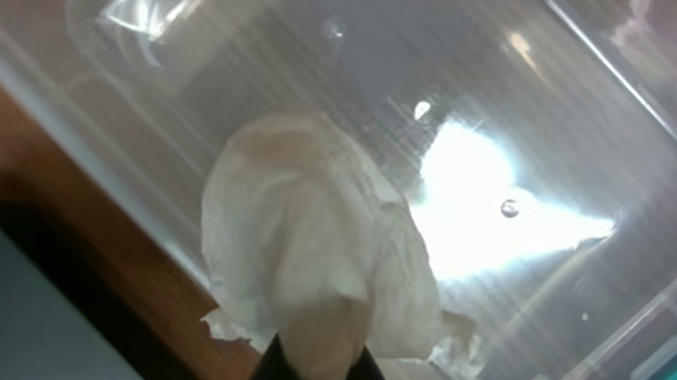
Compare the spot at pixel <491, 181> with the spot at pixel <300, 346>: which one is closer to the camera?
the spot at pixel <300, 346>
Find the distance between the spot at pixel <119, 24> and the camera. No need to be exact.
23 cm
Say how far the spot at pixel <119, 24> is from the spot at pixel <605, 316>. No need to be exact.
28 cm
The spot at pixel <497, 27> is how far from the camera? No need to be exact.
23 cm
Straight-line distance, the spot at pixel <300, 346> to the spot at pixel <497, 27>? No need to be exact.
20 cm
What distance is there between the spot at pixel <670, 62> and the spot at pixel <491, 181>? No need to be exact.
10 cm
In this image, is the spot at pixel <203, 335> over 30 cm away from the camera? (yes/no)
no
How far off is the spot at pixel <605, 316> from whoever took this picture? No need to be exact.
24 cm
